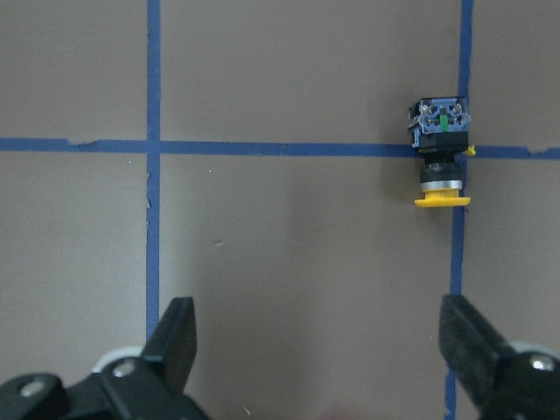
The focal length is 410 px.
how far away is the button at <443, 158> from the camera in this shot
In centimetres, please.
28.2
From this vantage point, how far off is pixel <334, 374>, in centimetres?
30.4
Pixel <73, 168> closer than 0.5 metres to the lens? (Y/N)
Y
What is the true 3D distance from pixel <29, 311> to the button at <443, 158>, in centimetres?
31.5
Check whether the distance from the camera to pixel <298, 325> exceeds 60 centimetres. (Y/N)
N
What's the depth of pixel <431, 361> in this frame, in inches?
12.1
